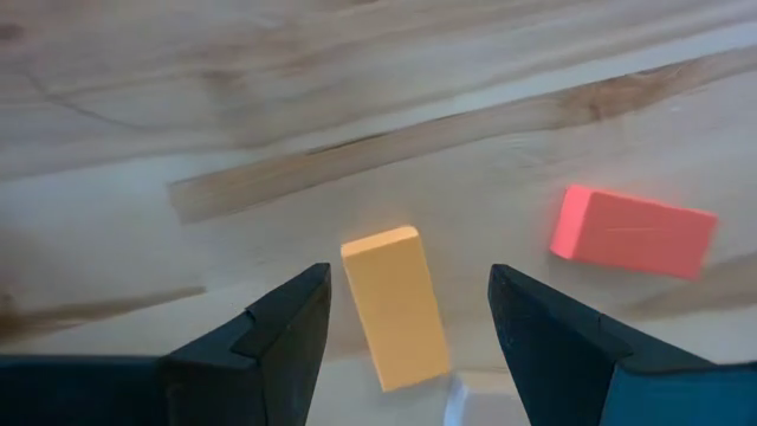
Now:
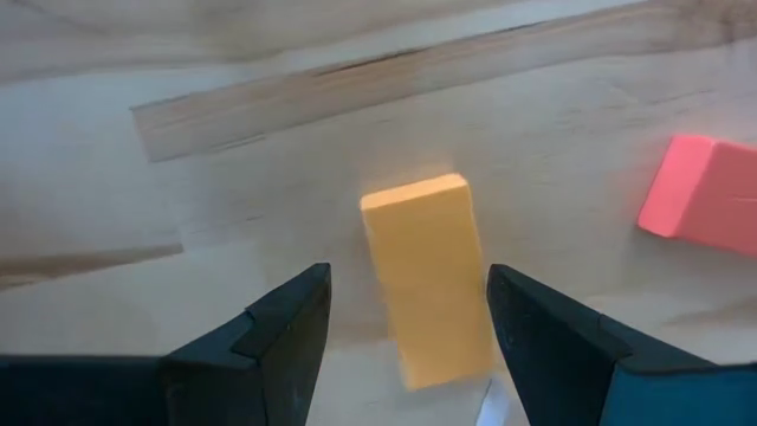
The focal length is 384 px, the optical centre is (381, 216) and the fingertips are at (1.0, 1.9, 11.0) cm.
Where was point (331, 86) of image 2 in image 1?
[319, 162]
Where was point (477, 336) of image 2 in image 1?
[437, 347]
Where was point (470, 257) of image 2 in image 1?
[424, 287]
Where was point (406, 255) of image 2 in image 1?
[377, 287]
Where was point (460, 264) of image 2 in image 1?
[418, 292]
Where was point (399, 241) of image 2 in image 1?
[371, 278]
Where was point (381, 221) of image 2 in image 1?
[357, 264]
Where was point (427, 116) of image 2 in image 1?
[389, 181]
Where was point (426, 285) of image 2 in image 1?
[393, 308]
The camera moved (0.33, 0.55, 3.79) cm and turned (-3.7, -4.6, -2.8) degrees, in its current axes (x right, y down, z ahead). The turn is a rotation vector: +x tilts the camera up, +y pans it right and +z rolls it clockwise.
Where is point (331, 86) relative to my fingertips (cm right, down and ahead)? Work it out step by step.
In image 1: (319, 162)
Lens distortion: small
With the camera's turn undone = (319, 162) rotated by (3.7, 4.6, 2.8) degrees = (353, 135)
Disparity in y = 135 - 86 = 49 px
Pixels from centre = 135 - 216 = -81 px
Depth = (focal length × move down - pixels from centre × move ahead) / disparity = (384 × 0.55 - (-81) × 3.79) / 49 = (211.2 - (-306.99)) / 49 = 518.19 / 49 = 10.6 cm
Right of the camera = (x - centre x) × depth / focal length = (331 - 381) × 10.6 / 384 = -1.4 cm
Down from the camera = (y - centre y) × depth / focal length = (86 - 216) × 10.6 / 384 = -3.6 cm
From the fingertips = (right, down, depth) - fingertips = (-1.4, -3.6, 10.6) - (1.0, 1.9, 11.0) = (-2.4, -5.5, -0.4) cm
Would the fingertips close on that exact spot? no
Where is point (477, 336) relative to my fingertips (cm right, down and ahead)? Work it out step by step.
In image 1: (437, 347)
Lens distortion: small
With the camera's turn undone = (437, 347) rotated by (3.7, 4.6, 2.8) degrees = (462, 325)
Disparity in x = 462 - 477 = -15 px
Pixels from centre = 462 - 381 = 81 px
Depth = (focal length × move right - pixels from centre × move ahead) / disparity = (384 × 0.33 - 81 × 3.79) / (-15) = (126.72 - 306.99) / (-15) = -180.27 / (-15) = 12.0 cm
Right of the camera = (x - centre x) × depth / focal length = (477 - 381) × 12.0 / 384 = 3.0 cm
Down from the camera = (y - centre y) × depth / focal length = (336 - 216) × 12.0 / 384 = 3.8 cm
From the fingertips = (right, down, depth) - fingertips = (3.0, 3.8, 12.0) - (1.0, 1.9, 11.0) = (2.0, 1.9, 1.0) cm
Would the fingertips close on that exact spot? no
